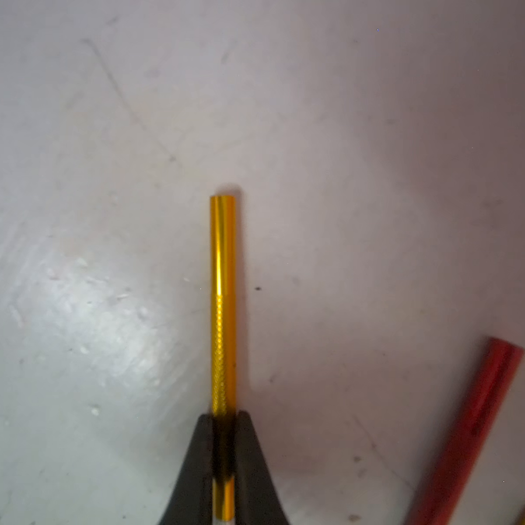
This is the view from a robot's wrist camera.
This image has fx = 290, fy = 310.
Seen by the camera, which item is not farther right, the red knife at <467, 432> or the yellow carving knife at <224, 295>?
[1] the yellow carving knife
[2] the red knife
Answer:
[1]
Rotate the picture 90 degrees clockwise. Does the yellow carving knife at <224, 295> end up below or above the red knife at <467, 432>?
[1] below
[2] above
Answer:
[2]
